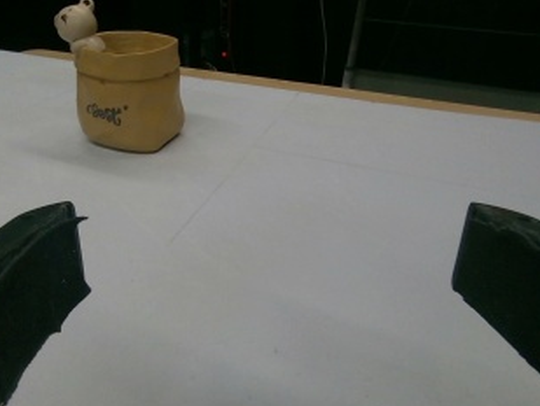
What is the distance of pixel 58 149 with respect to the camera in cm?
29.2

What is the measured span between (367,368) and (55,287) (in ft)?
0.418

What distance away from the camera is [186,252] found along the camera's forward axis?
8.00 inches

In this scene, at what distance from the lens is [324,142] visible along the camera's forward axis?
32.7cm

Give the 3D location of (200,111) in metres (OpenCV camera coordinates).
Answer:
(-0.070, -0.092, 0.375)

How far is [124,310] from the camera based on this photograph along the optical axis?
16.9 centimetres

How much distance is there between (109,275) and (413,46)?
1.653 meters

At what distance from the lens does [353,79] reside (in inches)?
65.48

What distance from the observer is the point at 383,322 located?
175 millimetres

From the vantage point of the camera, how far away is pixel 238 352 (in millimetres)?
156

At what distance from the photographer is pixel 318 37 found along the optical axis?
5.373ft

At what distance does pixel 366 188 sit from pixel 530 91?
62.08 inches

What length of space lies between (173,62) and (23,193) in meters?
0.140

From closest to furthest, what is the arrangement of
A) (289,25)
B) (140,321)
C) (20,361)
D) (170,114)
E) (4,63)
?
(20,361)
(140,321)
(170,114)
(4,63)
(289,25)

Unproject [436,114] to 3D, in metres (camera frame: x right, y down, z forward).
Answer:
(0.162, -0.087, 0.390)

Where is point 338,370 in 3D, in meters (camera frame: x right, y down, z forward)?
(0.027, 0.067, 0.154)

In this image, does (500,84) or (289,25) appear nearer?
(500,84)

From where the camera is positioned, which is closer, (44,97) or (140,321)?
(140,321)

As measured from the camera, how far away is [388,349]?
0.164m

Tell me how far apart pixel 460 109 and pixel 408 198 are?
236mm

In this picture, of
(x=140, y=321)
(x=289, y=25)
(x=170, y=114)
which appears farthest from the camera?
(x=289, y=25)

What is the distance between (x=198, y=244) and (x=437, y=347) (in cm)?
12.5

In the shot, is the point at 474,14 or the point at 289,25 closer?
the point at 474,14
